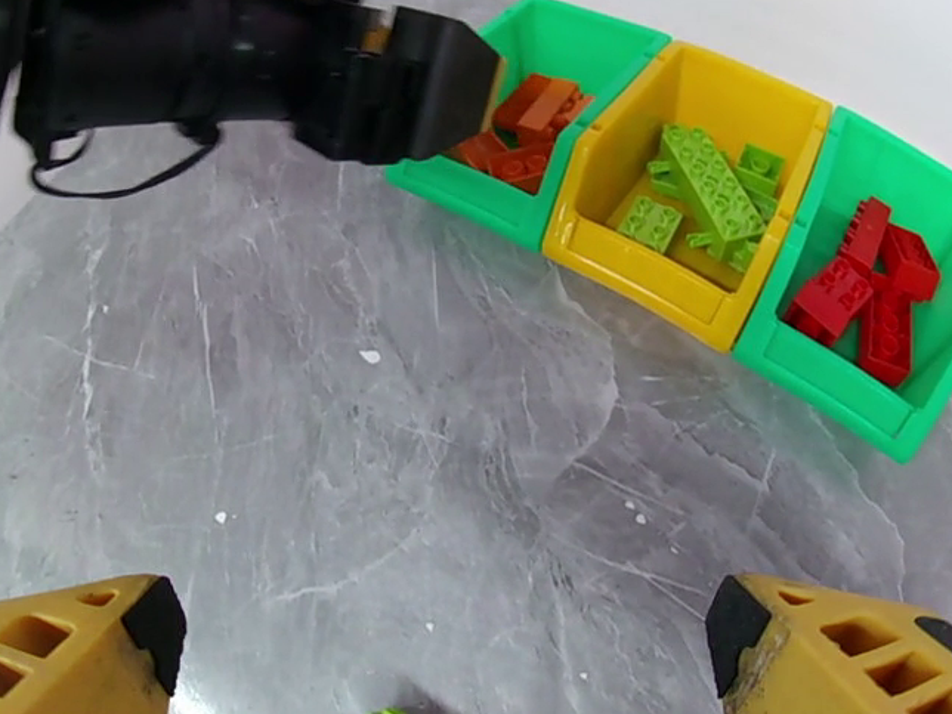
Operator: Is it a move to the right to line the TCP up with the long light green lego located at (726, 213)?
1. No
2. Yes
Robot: 2
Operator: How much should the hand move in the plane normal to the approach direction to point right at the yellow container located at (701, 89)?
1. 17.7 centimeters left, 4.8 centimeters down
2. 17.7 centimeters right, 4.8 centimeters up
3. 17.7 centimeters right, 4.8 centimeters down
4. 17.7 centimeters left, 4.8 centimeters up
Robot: 2
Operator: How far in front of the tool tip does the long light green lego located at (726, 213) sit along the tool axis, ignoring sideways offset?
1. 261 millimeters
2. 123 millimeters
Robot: 1
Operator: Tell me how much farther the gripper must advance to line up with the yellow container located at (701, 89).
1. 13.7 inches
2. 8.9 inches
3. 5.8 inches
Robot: 1
